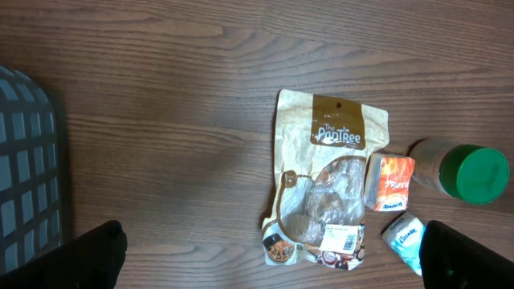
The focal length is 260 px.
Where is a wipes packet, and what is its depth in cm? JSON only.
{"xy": [402, 235], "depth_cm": 35.6}
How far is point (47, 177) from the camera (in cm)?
26.3
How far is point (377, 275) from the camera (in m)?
0.388
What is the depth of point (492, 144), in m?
0.380
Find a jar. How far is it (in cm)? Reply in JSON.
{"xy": [459, 168], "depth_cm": 28.6}
